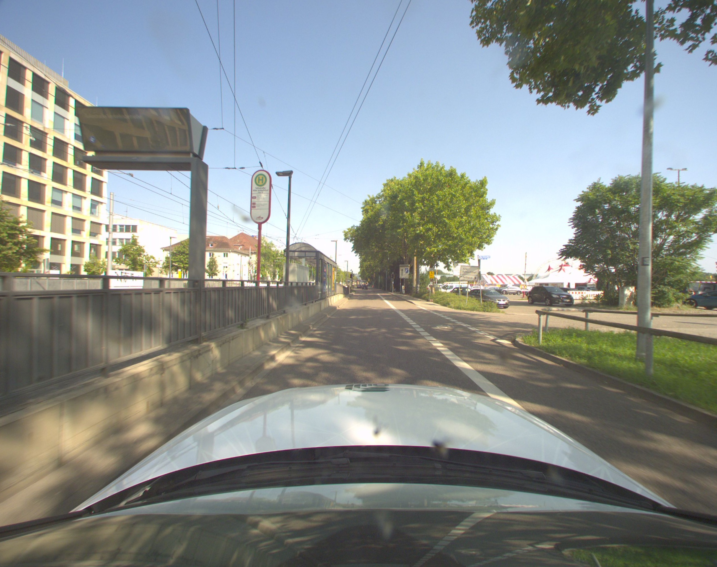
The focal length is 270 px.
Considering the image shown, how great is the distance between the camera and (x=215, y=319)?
4.43 m

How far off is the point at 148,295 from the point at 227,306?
15.6m

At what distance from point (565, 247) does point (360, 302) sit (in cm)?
1734

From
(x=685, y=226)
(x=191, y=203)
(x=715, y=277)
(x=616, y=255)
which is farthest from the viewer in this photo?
(x=715, y=277)

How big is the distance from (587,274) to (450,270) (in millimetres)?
10958

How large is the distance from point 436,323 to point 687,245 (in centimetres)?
2006

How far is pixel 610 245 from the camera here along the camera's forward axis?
1890 cm

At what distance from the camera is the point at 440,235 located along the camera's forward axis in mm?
27183

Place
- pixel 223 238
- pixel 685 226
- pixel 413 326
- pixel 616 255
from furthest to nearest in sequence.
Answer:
pixel 223 238
pixel 616 255
pixel 685 226
pixel 413 326

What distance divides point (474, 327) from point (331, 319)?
5460mm

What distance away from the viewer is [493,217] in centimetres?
2548

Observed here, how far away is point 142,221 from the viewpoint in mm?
77098

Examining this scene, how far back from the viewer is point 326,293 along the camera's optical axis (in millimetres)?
16575

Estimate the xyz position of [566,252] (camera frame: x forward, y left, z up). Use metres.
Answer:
(20.54, -15.56, 2.24)

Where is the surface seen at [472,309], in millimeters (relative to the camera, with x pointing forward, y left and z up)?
(17237, -6973, -1761)

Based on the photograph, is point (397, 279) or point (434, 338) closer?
point (434, 338)

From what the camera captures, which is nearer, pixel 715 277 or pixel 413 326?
pixel 413 326

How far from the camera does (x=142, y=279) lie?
20.5m

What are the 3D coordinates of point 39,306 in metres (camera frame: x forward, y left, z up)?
(10.83, 13.08, -0.97)

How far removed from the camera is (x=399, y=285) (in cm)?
5100

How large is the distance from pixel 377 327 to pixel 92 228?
60.8 m

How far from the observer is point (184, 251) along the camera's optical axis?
42.7m

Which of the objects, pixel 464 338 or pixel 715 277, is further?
pixel 715 277
